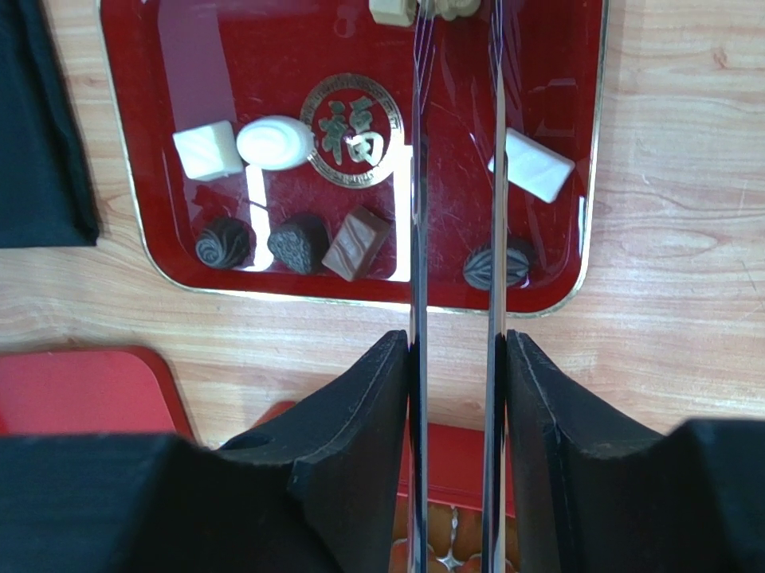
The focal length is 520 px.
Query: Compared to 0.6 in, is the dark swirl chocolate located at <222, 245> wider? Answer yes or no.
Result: yes
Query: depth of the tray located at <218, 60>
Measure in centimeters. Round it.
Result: 26 cm
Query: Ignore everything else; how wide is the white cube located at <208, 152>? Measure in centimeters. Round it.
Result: 3 cm
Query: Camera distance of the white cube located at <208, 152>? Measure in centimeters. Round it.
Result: 27 cm
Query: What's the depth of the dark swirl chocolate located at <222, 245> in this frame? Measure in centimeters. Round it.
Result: 28 cm
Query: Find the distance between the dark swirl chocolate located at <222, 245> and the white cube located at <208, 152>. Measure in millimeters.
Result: 51 mm
